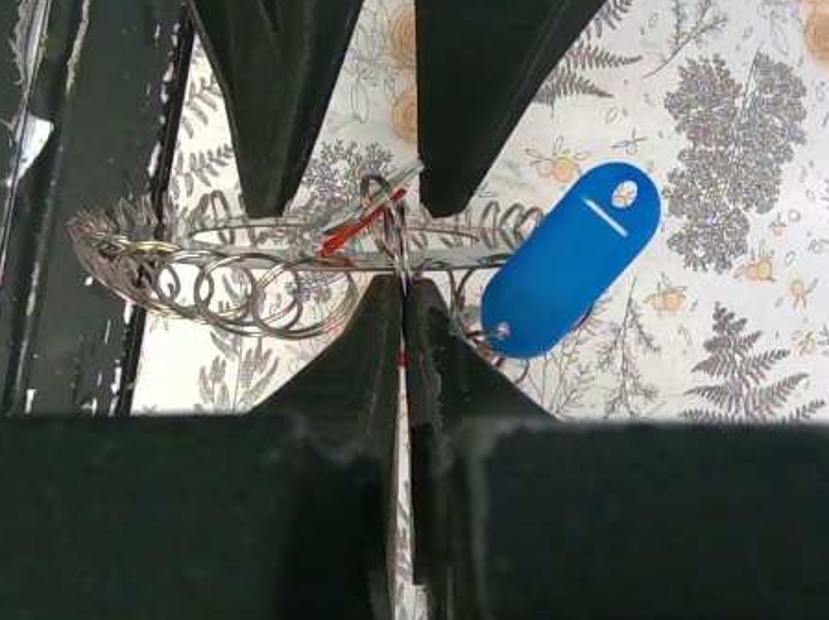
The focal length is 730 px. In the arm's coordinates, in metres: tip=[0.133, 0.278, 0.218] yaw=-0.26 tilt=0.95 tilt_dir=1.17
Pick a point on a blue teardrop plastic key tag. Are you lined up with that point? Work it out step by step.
Blue teardrop plastic key tag: pixel (600, 226)
Going straight down, the gripper lands at: (327, 272)
Offset right in the image ~ 0.039 m
Offset up in the image ~ 0.014 m
Image right, in the arm's axes = (cos(yaw), sin(yaw)) = (cos(-0.26), sin(-0.26)) = (0.966, -0.257)
Image up, in the arm's axes = (-sin(yaw), cos(yaw)) = (0.257, 0.966)
Move = offset right * image right + offset up * image up = 0.039 * (0.966, -0.257) + 0.014 * (0.257, 0.966) = (0.041, 0.004) m
Goal = tip + move = (0.133, 0.278) + (0.041, 0.004) = (0.174, 0.282) m
Distance to move = sqrt(0.041**2 + 0.004**2) = 0.041 m
Lined up (within 0.02 m)? 0.041 >= 0.02, so no
